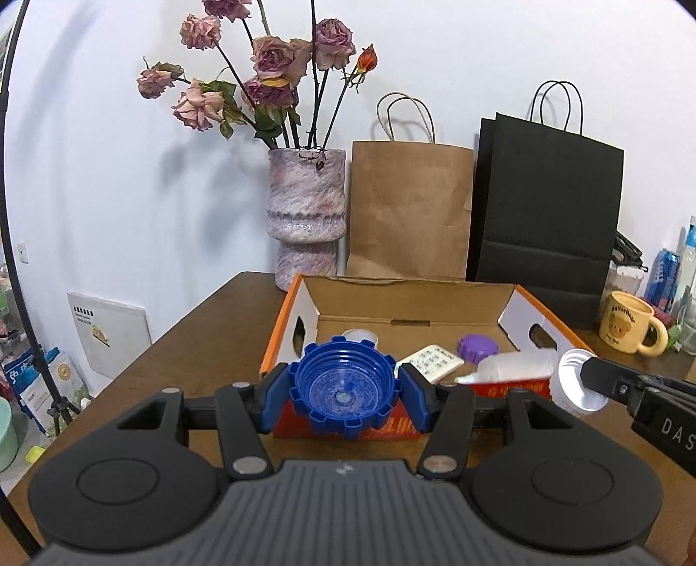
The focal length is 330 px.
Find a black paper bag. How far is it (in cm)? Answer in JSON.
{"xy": [547, 187], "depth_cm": 41.3}
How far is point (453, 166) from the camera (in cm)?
47.5
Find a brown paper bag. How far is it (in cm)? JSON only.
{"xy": [409, 189], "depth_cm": 50.1}
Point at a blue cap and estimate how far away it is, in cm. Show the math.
Location: (344, 384)
Endpoints: (290, 380), (398, 394)
Span in pixels = √((398 - 290)² + (394 - 380)²) = 109 px
Real span ≈ 4.8 cm
Depth = focal length × real span / span in pixels = 330 × 4.8 / 109 = 14.5 cm
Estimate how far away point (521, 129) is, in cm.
39.4
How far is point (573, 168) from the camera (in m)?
0.391
